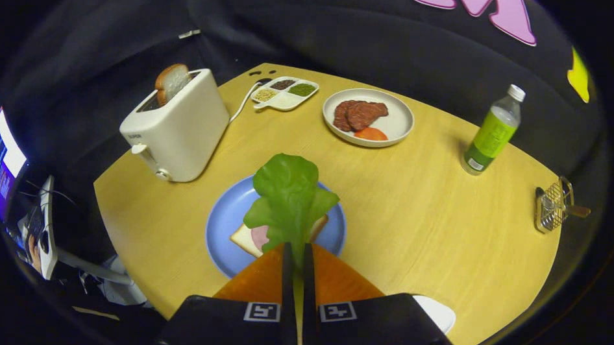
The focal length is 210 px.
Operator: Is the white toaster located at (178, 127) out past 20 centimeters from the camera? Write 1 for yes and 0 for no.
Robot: 1
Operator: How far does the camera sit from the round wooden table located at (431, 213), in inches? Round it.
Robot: 12 inches
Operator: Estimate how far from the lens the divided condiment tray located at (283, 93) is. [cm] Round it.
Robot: 52 centimeters
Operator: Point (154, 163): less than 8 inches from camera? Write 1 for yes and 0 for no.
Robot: 0
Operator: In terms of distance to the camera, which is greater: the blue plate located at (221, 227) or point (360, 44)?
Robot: point (360, 44)
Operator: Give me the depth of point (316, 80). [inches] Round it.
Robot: 23 inches
